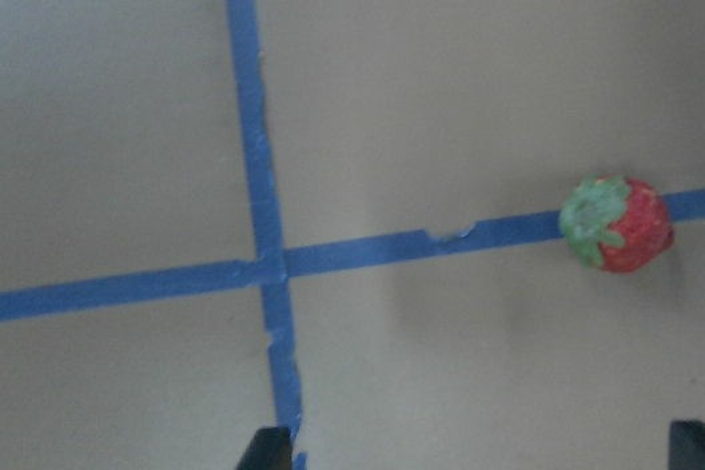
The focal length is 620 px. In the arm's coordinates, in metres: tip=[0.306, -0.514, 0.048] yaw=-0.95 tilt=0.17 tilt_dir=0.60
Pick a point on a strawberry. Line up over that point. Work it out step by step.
Strawberry: pixel (612, 220)
Spot straight below the gripper: (466, 395)
Gap right in the image ≈ 0.043 m
Gap up in the image ≈ 0.057 m
Image right, in the arm's axes = (cos(yaw), sin(yaw)) = (cos(-0.95), sin(-0.95)) = (0.582, -0.813)
Image up, in the arm's axes = (-sin(yaw), cos(yaw)) = (0.813, 0.582)
Move = gap right · image right + gap up · image up = 0.043 · (0.582, -0.813) + 0.057 · (0.813, 0.582) = (0.071, -0.002) m
Target = tip + move = (0.306, -0.514) + (0.071, -0.002) = (0.377, -0.516) m
Length of the move = √(0.071² + (-0.002)²) = 0.071 m
Lined up to begin with (within 0.02 m)? 0.071 ≥ 0.02, so no
